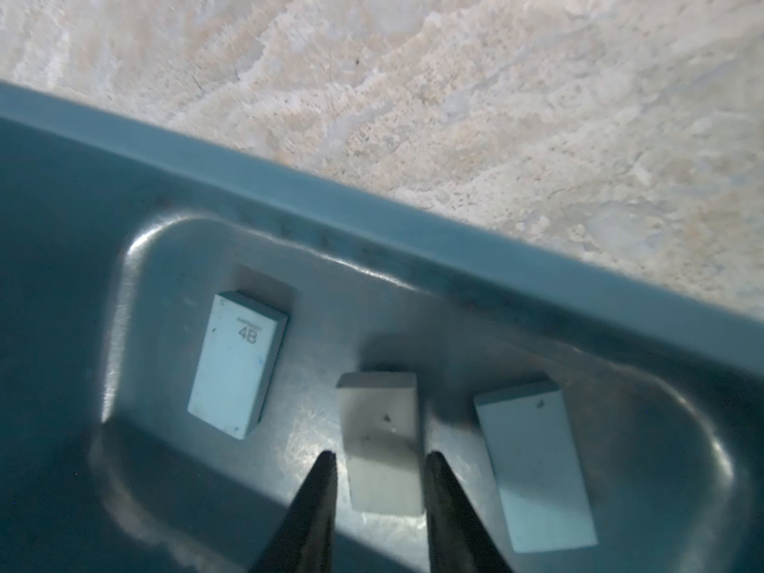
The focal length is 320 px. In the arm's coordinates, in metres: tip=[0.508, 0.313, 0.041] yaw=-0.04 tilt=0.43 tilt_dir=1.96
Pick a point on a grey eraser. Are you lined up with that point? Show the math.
Grey eraser: at (379, 422)
Spot straight below the gripper: (390, 454)
Gap right in the image ≈ -0.003 m
Gap up in the image ≈ 0.010 m
Image right, in the arm's axes = (cos(yaw), sin(yaw)) = (cos(-0.04), sin(-0.04)) = (0.999, -0.040)
Image up, in the arm's axes = (-sin(yaw), cos(yaw)) = (0.040, 0.999)
Move = gap right × image right + gap up × image up = -0.003 × (0.999, -0.040) + 0.010 × (0.040, 0.999) = (-0.003, 0.010) m
Target = tip + move = (0.508, 0.313) + (-0.003, 0.010) = (0.505, 0.323) m
Length of the move = √((-0.003)² + 0.010²) = 0.010 m
Lined up (within 0.02 m)? 0.010 < 0.02, so yes
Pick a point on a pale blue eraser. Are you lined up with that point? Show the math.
Pale blue eraser: at (235, 365)
Spot straight below the gripper: (390, 454)
Gap right in the image ≈ -0.054 m
Gap up in the image ≈ 0.024 m
Image right, in the arm's axes = (cos(yaw), sin(yaw)) = (cos(-0.04), sin(-0.04)) = (0.999, -0.040)
Image up, in the arm's axes = (-sin(yaw), cos(yaw)) = (0.040, 0.999)
Move = gap right × image right + gap up × image up = -0.054 × (0.999, -0.040) + 0.024 × (0.040, 0.999) = (-0.053, 0.026) m
Target = tip + move = (0.508, 0.313) + (-0.053, 0.026) = (0.455, 0.339) m
Length of the move = √((-0.053)² + 0.026²) = 0.059 m
Lined up (within 0.02 m)? 0.059 ≥ 0.02, so no
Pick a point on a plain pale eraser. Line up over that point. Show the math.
Plain pale eraser: at (536, 465)
Spot straight below the gripper: (390, 454)
Gap right in the image ≈ 0.044 m
Gap up in the image ≈ 0.002 m
Image right, in the arm's axes = (cos(yaw), sin(yaw)) = (cos(-0.04), sin(-0.04)) = (0.999, -0.040)
Image up, in the arm's axes = (-sin(yaw), cos(yaw)) = (0.040, 0.999)
Move = gap right × image right + gap up × image up = 0.044 × (0.999, -0.040) + 0.002 × (0.040, 0.999) = (0.044, 0.000) m
Target = tip + move = (0.508, 0.313) + (0.044, 0.000) = (0.552, 0.313) m
Length of the move = √(0.044² + 0.000²) = 0.044 m
Lined up before moving (within 0.02 m)? 0.044 ≥ 0.02, so no
